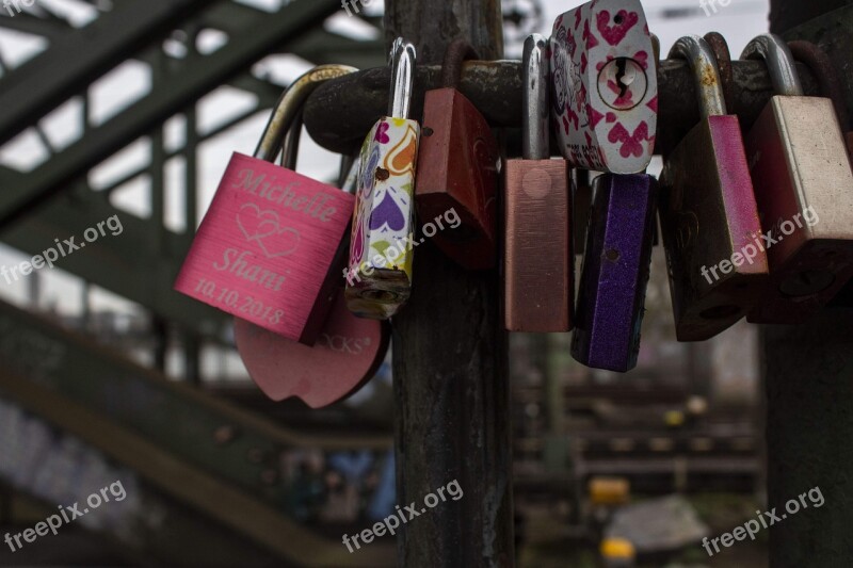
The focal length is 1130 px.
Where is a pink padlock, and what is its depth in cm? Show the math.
Pixel: (332, 349)
Opposite edges: (300, 120), (312, 406)
Size in the image = √((312 - 300)² + (406 - 120)²) = 286 px
Real size ≈ 7.7 cm
Distance from the camera = focal length · real size / size in the image = 1130 · 7.7 / 286 = 30.4 cm
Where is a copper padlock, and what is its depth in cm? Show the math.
Pixel: (536, 215)
Opposite edges: (534, 34), (538, 330)
Size in the image = √((538 - 534)² + (330 - 34)²) = 296 px
Real size ≈ 6.9 cm
Distance from the camera = focal length · real size / size in the image = 1130 · 6.9 / 296 = 26.3 cm
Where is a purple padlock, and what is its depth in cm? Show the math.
Pixel: (614, 272)
Opposite edges: (601, 368), (627, 176)
Size in the image = √((627 - 601)² + (368 - 176)²) = 194 px
Real size ≈ 4.5 cm
Distance from the camera = focal length · real size / size in the image = 1130 · 4.5 / 194 = 26.2 cm
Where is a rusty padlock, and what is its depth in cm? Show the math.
Pixel: (709, 212)
Opposite edges: (703, 39), (715, 334)
Size in the image = √((715 - 703)² + (334 - 39)²) = 295 px
Real size ≈ 6.8 cm
Distance from the camera = focal length · real size / size in the image = 1130 · 6.8 / 295 = 26.0 cm
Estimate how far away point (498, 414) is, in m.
0.288
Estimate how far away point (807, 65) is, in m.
0.282
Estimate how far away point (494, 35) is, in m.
0.298
